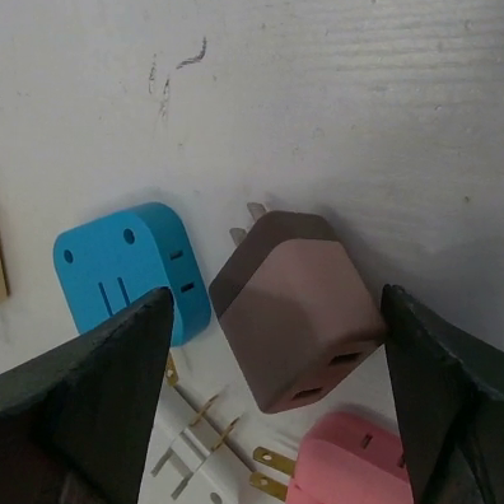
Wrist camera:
Prompt: Which of the white pronged plug or the brown adapter at (295, 322) could be slid right, as the camera sees it, without getting any closer to the other?
Response: The brown adapter

Prompt: Would a gripper starting at the left edge of the image have less or more risk of hitting the pink adapter at (355, 470) than one at the right edge?
Response: Less

Prompt: If you read the image row by row starting at the top edge, which of the pink adapter at (355, 470) or the blue adapter at (126, 271) comes up first?
Response: The blue adapter

Prompt: After rotating the photo 90 degrees counterclockwise, is the white pronged plug higher or lower than the brown adapter at (295, 322)?
Response: Lower

Prompt: To close the gap between the pink adapter at (355, 470) and the blue adapter at (126, 271) by moving only the pink adapter at (355, 470), which way should the arm slide it in the image, right or left?
Response: Left

Prompt: If the camera's view of one object were obstructed by the other after lining them up, which would be getting obstructed, the white pronged plug or the brown adapter at (295, 322)?
Response: The white pronged plug

